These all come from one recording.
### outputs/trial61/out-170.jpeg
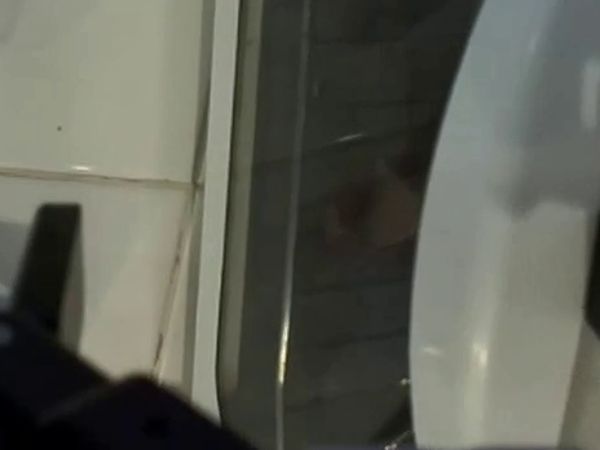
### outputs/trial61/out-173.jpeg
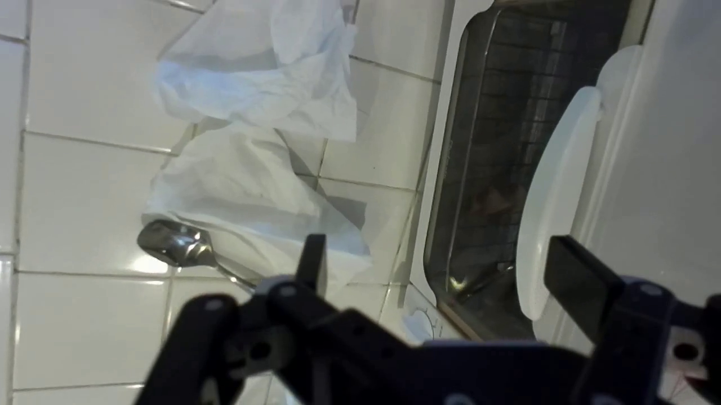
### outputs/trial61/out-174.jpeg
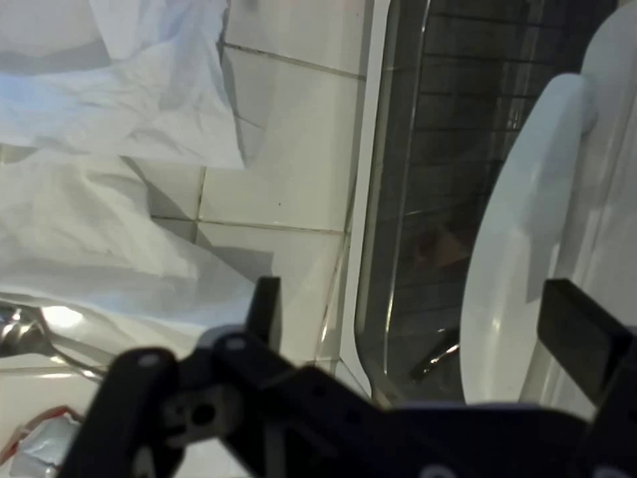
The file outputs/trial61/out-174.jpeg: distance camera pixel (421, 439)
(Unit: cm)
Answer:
7.6 centimeters
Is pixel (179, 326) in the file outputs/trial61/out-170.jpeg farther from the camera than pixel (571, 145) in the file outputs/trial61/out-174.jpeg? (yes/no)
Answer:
yes
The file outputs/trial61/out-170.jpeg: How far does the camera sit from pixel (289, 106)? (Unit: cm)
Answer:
28.7 centimeters
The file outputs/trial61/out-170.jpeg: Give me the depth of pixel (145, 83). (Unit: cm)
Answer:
33.3 centimeters
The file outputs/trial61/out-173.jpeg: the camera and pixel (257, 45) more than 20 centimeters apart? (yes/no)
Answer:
yes
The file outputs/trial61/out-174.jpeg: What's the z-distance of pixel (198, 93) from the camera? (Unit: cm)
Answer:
26.2 centimeters
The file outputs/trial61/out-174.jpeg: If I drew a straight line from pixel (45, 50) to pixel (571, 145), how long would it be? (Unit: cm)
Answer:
25.6 centimeters
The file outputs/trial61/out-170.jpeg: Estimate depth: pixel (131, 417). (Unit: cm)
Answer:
9.3 centimeters
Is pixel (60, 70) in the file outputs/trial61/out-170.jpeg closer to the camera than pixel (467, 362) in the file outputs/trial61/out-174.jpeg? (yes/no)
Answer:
no
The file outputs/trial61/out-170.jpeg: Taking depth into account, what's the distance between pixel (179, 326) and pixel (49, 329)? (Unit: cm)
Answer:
25.6 centimeters
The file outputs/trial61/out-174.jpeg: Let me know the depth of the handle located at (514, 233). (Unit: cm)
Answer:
15.5 centimeters
